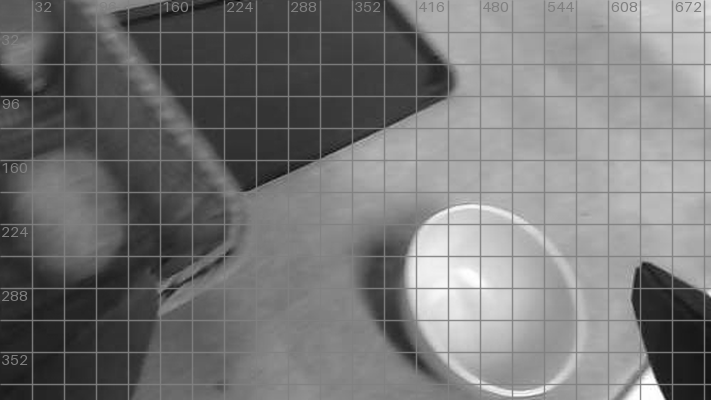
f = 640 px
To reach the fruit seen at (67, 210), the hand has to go left.
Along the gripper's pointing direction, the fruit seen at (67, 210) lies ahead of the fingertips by 18cm.
